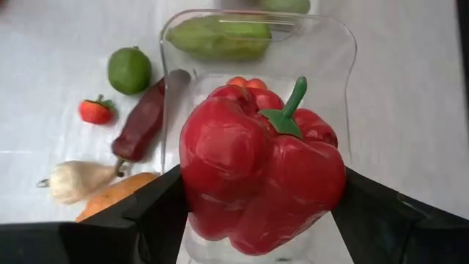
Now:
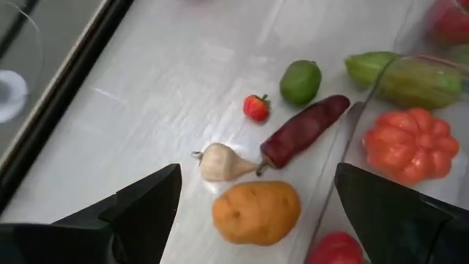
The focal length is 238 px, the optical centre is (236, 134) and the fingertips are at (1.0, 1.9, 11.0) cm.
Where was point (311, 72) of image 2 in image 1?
[132, 58]
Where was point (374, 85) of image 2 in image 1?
[200, 50]
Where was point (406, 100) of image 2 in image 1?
[232, 54]
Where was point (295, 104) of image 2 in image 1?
[133, 93]
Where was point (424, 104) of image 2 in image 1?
[248, 53]
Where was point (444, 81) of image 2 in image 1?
[250, 28]
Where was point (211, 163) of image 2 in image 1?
[59, 186]
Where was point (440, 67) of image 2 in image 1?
[242, 17]
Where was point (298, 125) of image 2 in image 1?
[140, 115]
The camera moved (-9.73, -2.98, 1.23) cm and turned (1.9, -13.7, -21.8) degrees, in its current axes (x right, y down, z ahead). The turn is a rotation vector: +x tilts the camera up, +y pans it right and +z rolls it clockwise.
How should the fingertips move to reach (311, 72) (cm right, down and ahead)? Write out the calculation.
Same point in image 1: (132, 58)
Lens distortion: small
Without the rotation = (132, 58) rotated by (-1.9, 13.7, 21.8) degrees = (225, 50)
Shift in x = 225 - 311 = -86 px
Pixels from centre = 225 - 236 = -11 px
Depth = (focal length * move right - pixels from centre * move ahead) / shift = (238 * (-9.73) - (-11) * 1.23) / (-86) = (-2315.74 - (-13.53)) / (-86) = -2302.21 / (-86) = 26.8 cm
Right of the camera = (x - centre x) * depth / focal length = (311 - 236) * 26.8 / 238 = 8.4 cm
Down from the camera = (y - centre y) * depth / focal length = (72 - 134) * 26.8 / 238 = -7.0 cm
Offset = (right, down, depth) - fingertips = (8.4, -7.0, 26.8) - (1.0, 1.9, 11.0) = (7.4, -8.9, 15.8) cm
If I closed now, would that point be between the fingertips? no
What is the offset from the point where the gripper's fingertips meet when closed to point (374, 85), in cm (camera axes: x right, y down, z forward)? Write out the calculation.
Same point in image 1: (200, 50)
Lens distortion: small
Without the rotation = (200, 50) rotated by (-1.9, 13.7, 21.8) degrees = (288, 61)
Shift in x = 288 - 374 = -86 px
Pixels from centre = 288 - 236 = 52 px
Depth = (focal length * move right - pixels from centre * move ahead) / shift = (238 * (-9.73) - 52 * 1.23) / (-86) = (-2315.74 - 63.96) / (-86) = -2379.7 / (-86) = 27.7 cm
Right of the camera: about 16.2 cm
Down from the camera: about -5.8 cm
Offset = (right, down, depth) - fingertips = (16.2, -5.8, 27.7) - (1.0, 1.9, 11.0) = (15.2, -7.7, 16.7) cm
If I closed now, would that point be between the fingertips? no
